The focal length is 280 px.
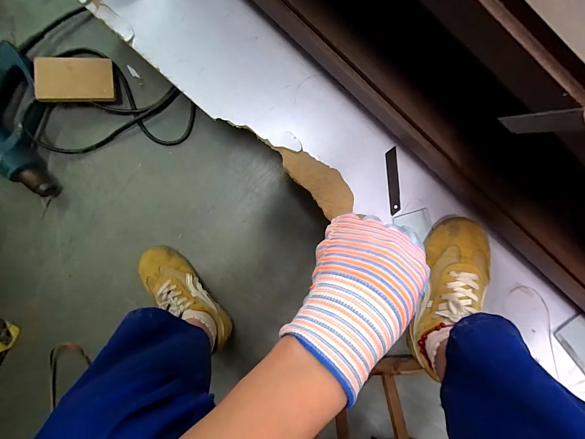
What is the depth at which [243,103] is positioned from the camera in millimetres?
422

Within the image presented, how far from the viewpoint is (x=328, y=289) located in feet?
0.623

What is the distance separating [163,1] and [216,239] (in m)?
0.408

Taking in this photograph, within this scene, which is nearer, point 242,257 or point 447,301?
point 447,301

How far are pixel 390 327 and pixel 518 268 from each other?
42.1cm

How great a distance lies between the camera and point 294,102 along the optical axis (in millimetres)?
421

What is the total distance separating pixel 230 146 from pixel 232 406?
50.8cm

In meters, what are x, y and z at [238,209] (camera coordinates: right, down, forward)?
(-0.111, -0.021, 0.586)

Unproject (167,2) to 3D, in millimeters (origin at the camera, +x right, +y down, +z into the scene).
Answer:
(-178, -308, 404)

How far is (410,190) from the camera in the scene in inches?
17.47

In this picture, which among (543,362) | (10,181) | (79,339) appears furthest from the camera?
(79,339)

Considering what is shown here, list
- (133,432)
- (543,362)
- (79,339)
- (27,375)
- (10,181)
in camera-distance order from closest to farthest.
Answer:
(133,432) < (543,362) < (10,181) < (79,339) < (27,375)

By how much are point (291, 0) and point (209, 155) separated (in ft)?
1.062

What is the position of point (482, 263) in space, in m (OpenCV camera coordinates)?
(0.280, 0.065, 0.418)

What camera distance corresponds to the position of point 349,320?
0.175m

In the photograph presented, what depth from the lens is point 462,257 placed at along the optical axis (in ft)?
1.342

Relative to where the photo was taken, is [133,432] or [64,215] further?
[64,215]

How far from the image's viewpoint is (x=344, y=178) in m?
0.439

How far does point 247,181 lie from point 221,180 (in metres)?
0.053

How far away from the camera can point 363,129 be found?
16.98 inches

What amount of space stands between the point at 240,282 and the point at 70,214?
1.269ft

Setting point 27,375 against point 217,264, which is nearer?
point 217,264

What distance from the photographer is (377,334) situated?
17.5cm
